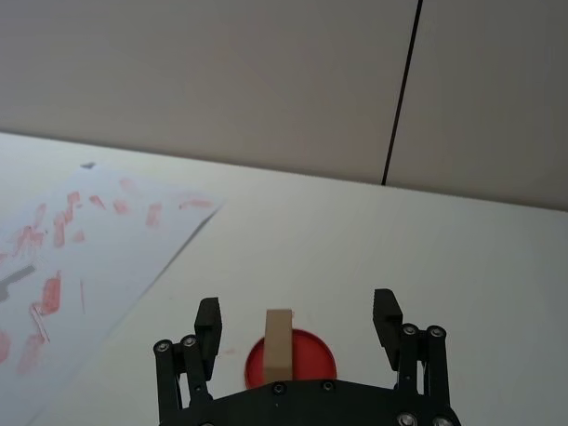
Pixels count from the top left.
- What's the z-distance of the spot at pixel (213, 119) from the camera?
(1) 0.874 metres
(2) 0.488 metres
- 2
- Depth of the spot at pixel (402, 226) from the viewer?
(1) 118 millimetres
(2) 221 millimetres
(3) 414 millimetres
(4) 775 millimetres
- 3
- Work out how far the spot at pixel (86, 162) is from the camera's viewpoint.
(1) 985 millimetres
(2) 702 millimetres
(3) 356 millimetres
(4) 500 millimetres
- 4
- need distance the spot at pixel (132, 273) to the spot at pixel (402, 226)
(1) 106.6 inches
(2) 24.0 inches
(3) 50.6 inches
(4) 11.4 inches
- 4
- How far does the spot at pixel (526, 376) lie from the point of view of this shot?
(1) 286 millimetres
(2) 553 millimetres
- 1
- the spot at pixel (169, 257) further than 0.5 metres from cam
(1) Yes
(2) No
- 2
